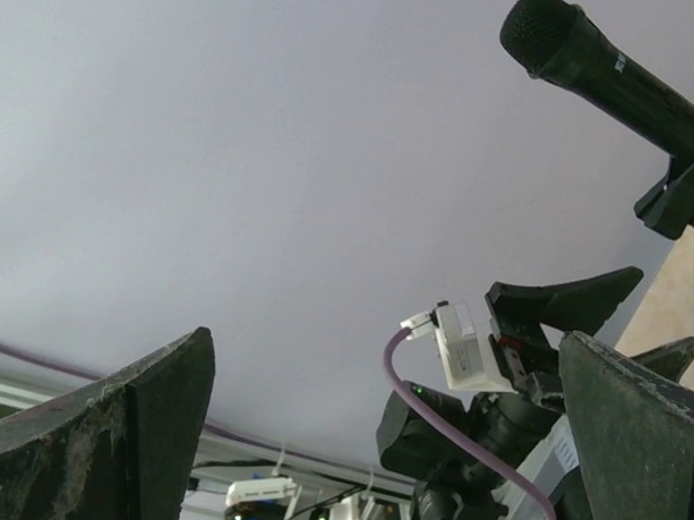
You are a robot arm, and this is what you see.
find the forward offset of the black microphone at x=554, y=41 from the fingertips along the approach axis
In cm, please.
24.4
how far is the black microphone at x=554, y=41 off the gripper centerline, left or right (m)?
right: 0.098
